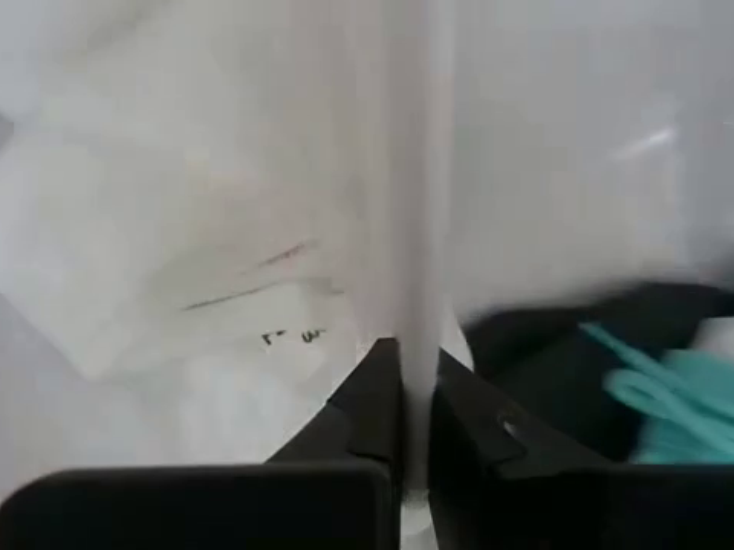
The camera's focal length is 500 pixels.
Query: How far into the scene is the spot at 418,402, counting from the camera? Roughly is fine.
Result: 9 cm
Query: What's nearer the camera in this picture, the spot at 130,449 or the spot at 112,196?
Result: the spot at 112,196
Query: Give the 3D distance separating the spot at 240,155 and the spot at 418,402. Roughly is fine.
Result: 13 cm
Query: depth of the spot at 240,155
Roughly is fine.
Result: 19 cm
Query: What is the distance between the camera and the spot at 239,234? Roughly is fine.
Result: 19 cm
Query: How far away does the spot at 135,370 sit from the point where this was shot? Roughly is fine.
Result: 20 cm
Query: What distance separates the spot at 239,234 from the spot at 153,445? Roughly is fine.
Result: 10 cm
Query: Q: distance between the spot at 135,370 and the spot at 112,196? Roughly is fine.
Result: 7 cm
